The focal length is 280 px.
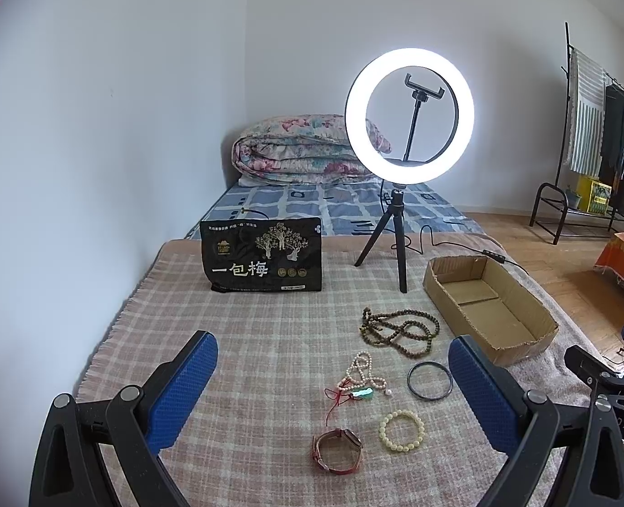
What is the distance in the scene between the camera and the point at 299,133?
1174mm

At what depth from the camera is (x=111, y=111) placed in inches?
15.96

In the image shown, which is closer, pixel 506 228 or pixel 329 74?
pixel 329 74

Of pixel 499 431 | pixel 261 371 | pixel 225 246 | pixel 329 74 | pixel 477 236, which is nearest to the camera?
pixel 499 431

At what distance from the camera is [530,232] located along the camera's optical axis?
1586mm

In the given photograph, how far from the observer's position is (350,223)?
0.89 m

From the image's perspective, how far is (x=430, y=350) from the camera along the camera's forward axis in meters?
0.40

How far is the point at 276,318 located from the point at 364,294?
17.9cm

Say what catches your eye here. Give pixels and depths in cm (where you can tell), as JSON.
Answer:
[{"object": "open cardboard box", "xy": [488, 305], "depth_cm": 47.3}, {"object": "dark bangle", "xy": [430, 379]}, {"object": "red-strapped watch", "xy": [337, 450], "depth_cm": 27.1}, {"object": "checked blanket", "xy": [257, 332], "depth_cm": 45.2}, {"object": "cream bead bracelet", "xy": [402, 431]}, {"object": "black printed bag", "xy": [261, 255], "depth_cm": 53.3}]

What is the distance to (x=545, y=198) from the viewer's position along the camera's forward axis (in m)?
1.53

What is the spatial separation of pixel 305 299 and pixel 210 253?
0.672ft

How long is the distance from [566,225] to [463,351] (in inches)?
105.88

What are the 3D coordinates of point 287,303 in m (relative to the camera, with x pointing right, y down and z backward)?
(-0.047, 0.094, -0.520)

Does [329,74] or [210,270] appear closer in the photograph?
[210,270]

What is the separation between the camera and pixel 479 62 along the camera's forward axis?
4.383 feet

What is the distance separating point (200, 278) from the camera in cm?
59.5

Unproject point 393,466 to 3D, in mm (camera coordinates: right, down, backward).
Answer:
(89, 247, -243)

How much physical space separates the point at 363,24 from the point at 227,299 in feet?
5.79
